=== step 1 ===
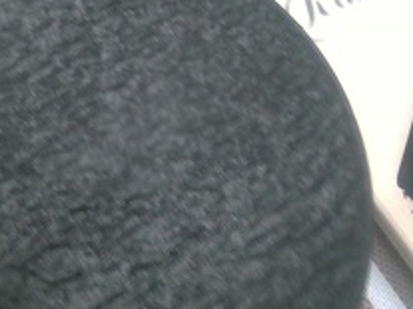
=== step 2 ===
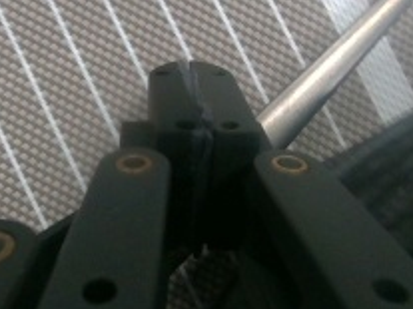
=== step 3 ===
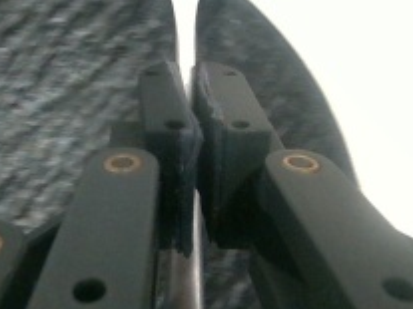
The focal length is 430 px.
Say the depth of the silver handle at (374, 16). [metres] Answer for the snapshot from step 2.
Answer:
Roughly 0.117 metres.
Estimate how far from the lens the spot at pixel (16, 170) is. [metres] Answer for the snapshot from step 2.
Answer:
Its depth is about 0.101 metres.
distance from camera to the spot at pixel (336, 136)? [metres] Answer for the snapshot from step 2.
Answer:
I'd estimate 0.114 metres.
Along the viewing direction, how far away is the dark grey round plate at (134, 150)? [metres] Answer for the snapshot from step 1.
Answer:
The depth is 0.159 metres.
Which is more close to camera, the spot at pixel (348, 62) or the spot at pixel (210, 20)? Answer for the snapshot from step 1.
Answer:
The spot at pixel (210, 20) is closer to the camera.
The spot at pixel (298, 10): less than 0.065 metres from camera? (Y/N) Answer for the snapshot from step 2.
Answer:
N
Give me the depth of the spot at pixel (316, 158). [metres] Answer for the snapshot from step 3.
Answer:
About 0.085 metres.
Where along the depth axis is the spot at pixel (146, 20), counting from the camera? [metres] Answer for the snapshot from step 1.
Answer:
About 0.175 metres from the camera.
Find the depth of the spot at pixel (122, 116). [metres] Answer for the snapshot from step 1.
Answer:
0.163 metres or so.
